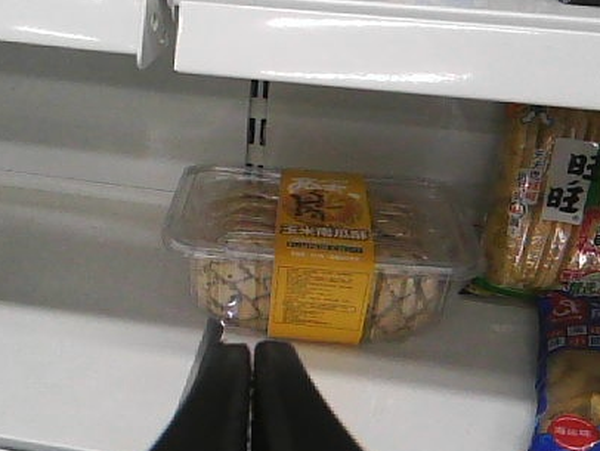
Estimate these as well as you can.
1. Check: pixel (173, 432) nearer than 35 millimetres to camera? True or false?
False.
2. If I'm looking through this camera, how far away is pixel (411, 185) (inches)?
26.0 inches.
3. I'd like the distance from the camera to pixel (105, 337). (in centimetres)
57.5 centimetres.
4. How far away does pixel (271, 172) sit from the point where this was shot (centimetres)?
65.5 centimetres.
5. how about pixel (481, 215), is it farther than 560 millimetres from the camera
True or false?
True.
